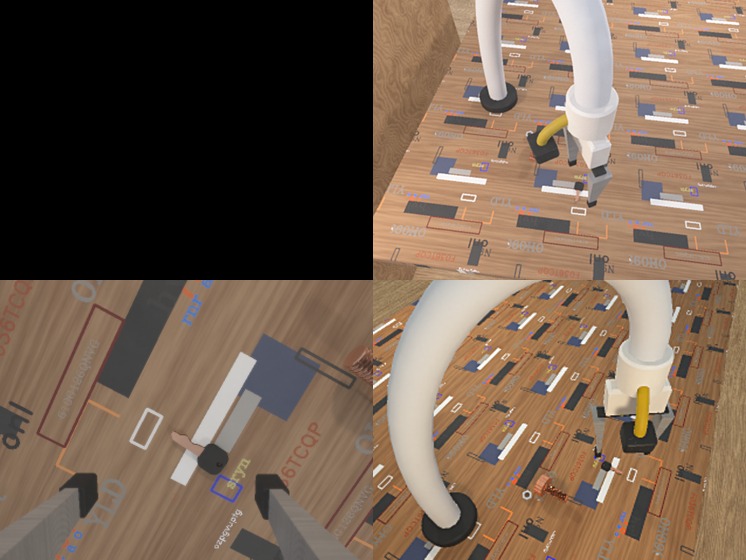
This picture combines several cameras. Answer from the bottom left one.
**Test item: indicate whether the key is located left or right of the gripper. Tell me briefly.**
Right, as far as I can tell.

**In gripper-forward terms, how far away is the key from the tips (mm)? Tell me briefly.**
About 59 mm along the axis.

